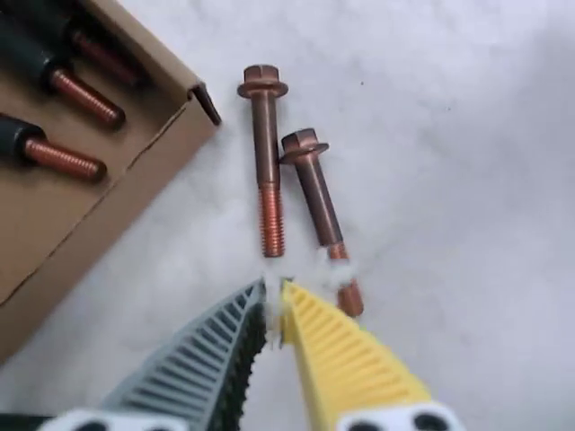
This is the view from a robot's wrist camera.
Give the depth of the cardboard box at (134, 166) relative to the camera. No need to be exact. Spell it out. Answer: fourteen centimetres
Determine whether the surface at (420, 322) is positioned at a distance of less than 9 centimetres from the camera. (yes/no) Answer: no
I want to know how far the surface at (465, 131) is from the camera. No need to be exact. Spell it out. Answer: eighteen centimetres
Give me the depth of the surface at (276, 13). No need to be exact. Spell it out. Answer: nineteen centimetres
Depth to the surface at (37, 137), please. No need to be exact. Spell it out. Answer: eighteen centimetres
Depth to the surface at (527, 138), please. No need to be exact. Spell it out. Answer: eighteen centimetres
